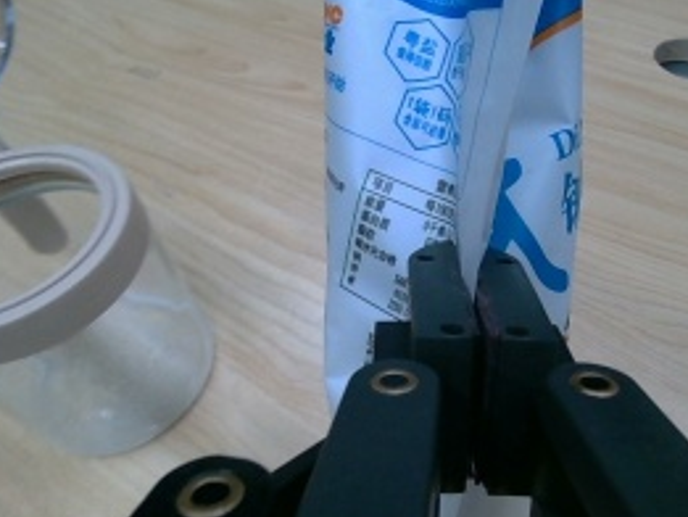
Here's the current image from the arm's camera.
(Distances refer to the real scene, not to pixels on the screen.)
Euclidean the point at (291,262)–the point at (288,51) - 19.1 centimetres
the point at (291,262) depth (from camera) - 28.7 centimetres
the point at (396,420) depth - 6.5 centimetres
